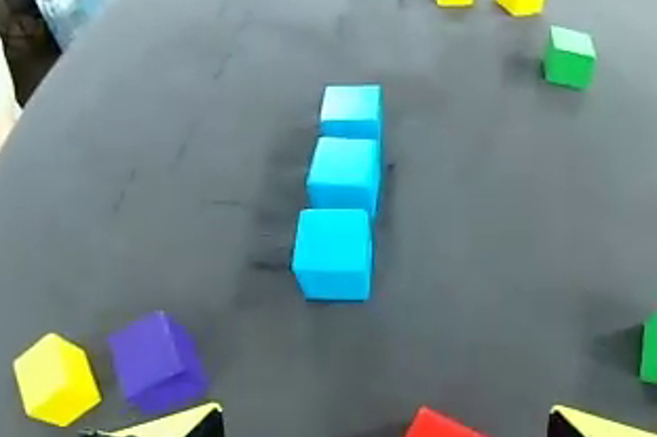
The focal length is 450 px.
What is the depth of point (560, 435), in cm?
9.4
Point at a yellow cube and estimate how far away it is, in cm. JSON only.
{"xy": [55, 378], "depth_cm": 15.3}
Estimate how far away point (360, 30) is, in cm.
31.4
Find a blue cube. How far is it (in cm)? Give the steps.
Location: (332, 250)
Endpoints: (294, 255), (370, 255)
Apparent span = 370 - 294 = 76 px
Actual span ≈ 3.2 cm
Distance from the camera = focal length * actual span / apparent span = 450 * 3.2 / 76 = 18.9 cm
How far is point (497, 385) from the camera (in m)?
0.18
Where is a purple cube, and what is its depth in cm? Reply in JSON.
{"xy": [159, 372], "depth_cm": 15.8}
